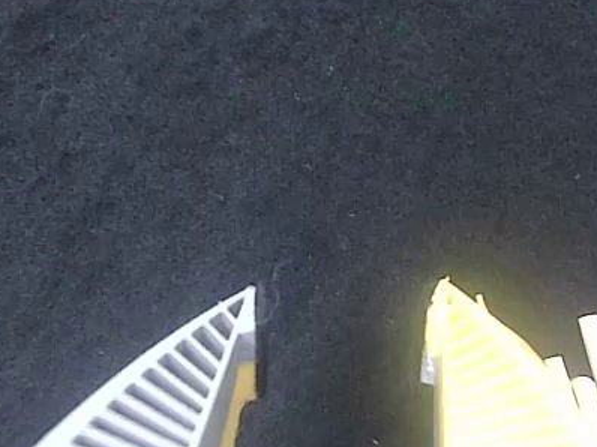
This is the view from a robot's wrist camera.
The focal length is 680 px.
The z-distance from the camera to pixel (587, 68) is 20.2 cm.
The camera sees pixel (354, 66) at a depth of 19.4 cm.
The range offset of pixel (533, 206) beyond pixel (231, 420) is 8.1 cm.
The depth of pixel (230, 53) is 19.1 cm.
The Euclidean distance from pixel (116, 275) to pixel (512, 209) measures 10.5 cm.
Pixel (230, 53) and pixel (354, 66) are 3.5 cm apart.
